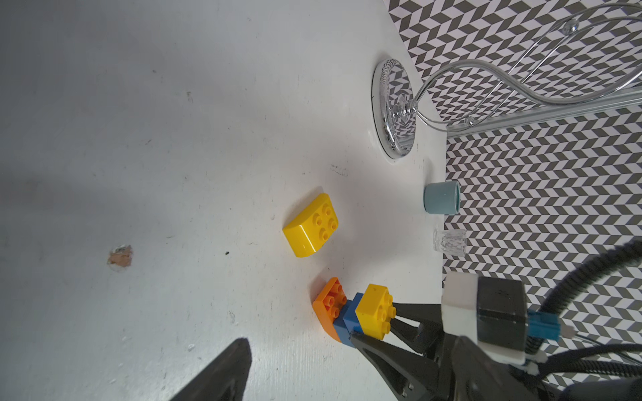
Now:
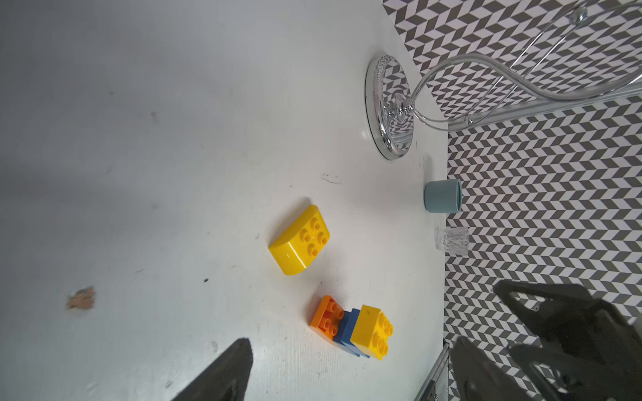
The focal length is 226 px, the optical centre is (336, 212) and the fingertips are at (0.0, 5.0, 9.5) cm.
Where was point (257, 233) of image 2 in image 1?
[273, 215]
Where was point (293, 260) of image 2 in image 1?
[304, 242]
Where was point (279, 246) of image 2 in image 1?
[292, 228]
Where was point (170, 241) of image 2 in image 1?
[197, 213]
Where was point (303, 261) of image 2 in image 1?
[313, 245]
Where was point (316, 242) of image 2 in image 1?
[326, 226]
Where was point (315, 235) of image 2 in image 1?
[326, 220]
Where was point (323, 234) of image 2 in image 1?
[333, 220]
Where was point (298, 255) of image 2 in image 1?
[309, 238]
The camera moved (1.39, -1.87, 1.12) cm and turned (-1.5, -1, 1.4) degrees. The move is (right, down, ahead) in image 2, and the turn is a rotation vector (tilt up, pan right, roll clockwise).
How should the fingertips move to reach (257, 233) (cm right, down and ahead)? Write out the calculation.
Same point in image 1: (273, 215)
Lens distortion: small
Without the rotation = (273, 215) rotated by (1.5, 1, -1.4) degrees = (277, 211)
Parallax in y = 211 - 233 = -22 px
Pixels from centre = 211 - 212 = -1 px
Depth = (focal length · move down - pixels from centre · move ahead) / parallax = (226 · (-1.87) - (-1) · 1.12) / (-22) = (-422.62 - (-1.12)) / (-22) = -421.5 / (-22) = 19.2 cm
Right of the camera = (x - centre x) · depth / focal length = (257 - 336) · 19.2 / 226 = -6.7 cm
Down from the camera = (y - centre y) · depth / focal length = (233 - 212) · 19.2 / 226 = 1.8 cm
From the fingertips = (right, down, depth) - fingertips = (-6.7, 1.8, 19.2) - (0.0, 5.0, 9.5) = (-6.7, -3.2, 9.7) cm
Is that point where the fingertips would close? no
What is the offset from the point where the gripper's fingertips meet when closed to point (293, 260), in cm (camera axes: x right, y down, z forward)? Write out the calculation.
Same point in image 1: (304, 242)
Lens distortion: small
Without the rotation = (304, 242) rotated by (1.5, 1, -1.4) degrees = (309, 237)
Parallax in y = 237 - 260 = -23 px
Pixels from centre = 237 - 212 = 25 px
Depth = (focal length · move down - pixels from centre · move ahead) / parallax = (226 · (-1.87) - 25 · 1.12) / (-23) = (-422.62 - 28) / (-23) = -450.62 / (-23) = 19.6 cm
Right of the camera ≈ -3.8 cm
Down from the camera ≈ 3.9 cm
From the fingertips = (right, down, depth) - fingertips = (-3.8, 3.9, 19.6) - (0.0, 5.0, 9.5) = (-3.8, -1.1, 10.1) cm
Is that point where the fingertips would close? no
